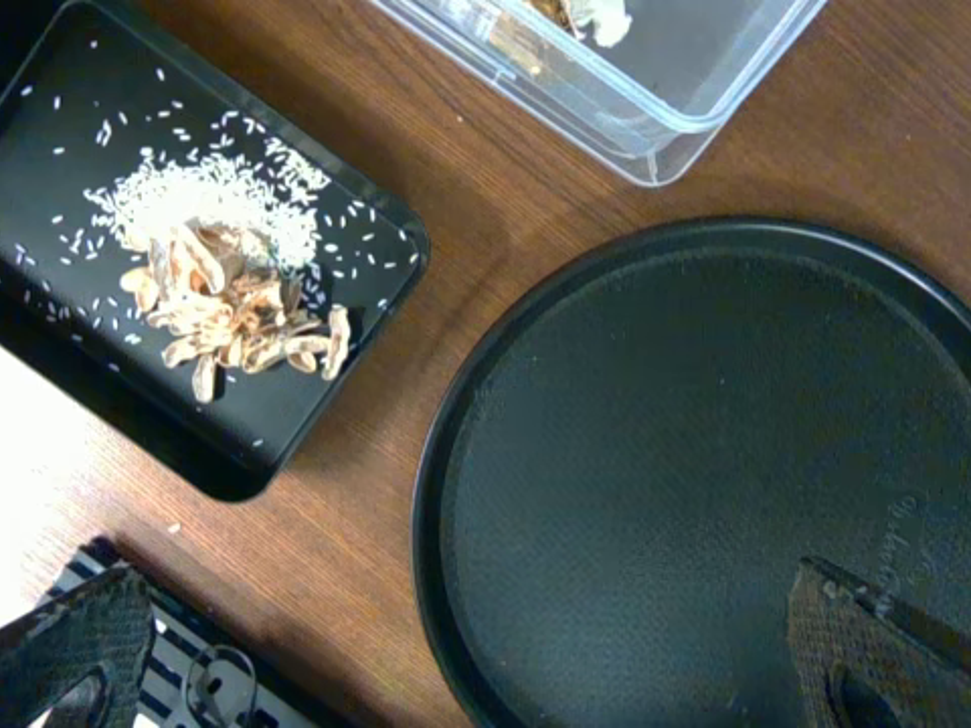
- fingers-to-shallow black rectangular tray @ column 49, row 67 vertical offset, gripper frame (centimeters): 6 up
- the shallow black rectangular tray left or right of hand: left
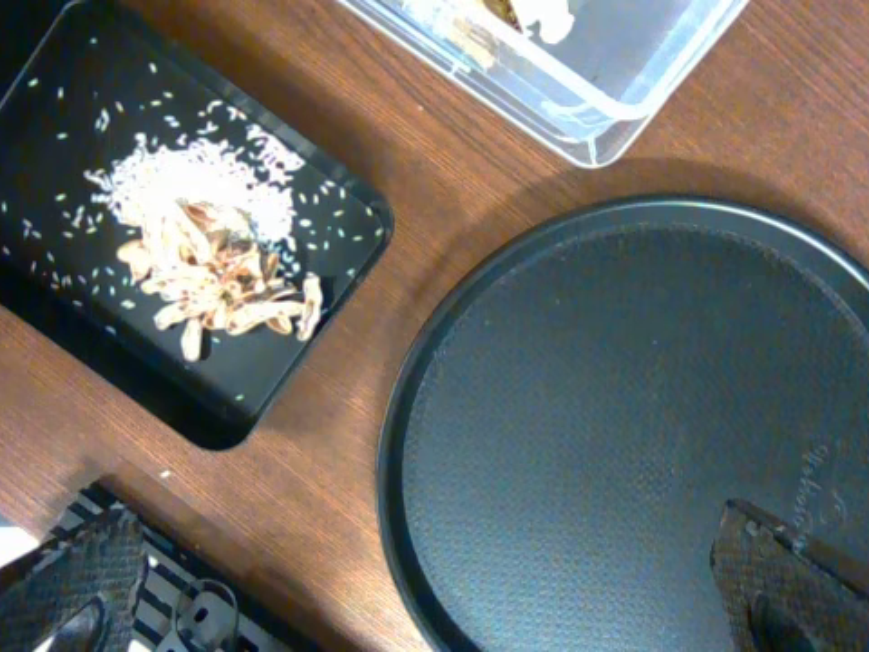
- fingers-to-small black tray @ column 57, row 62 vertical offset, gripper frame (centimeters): 6 up
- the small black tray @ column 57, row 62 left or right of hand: left
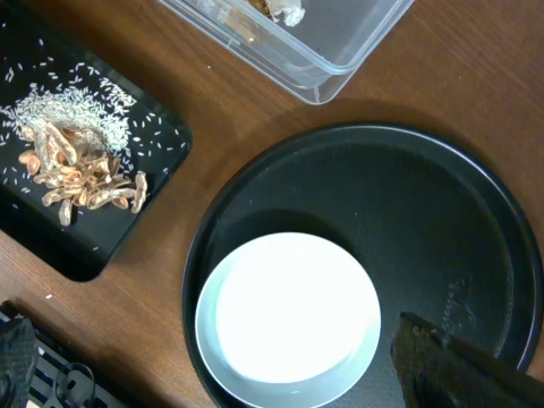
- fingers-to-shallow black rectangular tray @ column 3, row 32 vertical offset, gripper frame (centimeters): 7 up
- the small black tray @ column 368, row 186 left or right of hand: right
